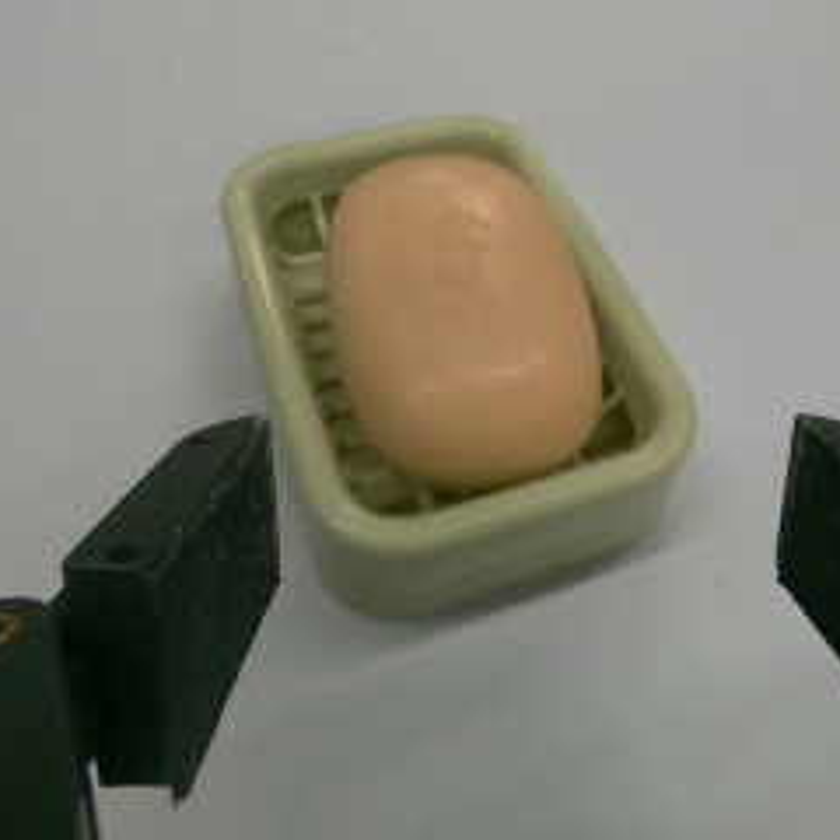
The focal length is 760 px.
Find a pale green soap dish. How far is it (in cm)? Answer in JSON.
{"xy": [418, 551], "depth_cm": 14.3}
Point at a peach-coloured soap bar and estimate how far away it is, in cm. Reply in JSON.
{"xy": [460, 316], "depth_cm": 15.5}
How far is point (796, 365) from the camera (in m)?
0.208
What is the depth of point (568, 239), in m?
0.187
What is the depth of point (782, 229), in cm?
23.8
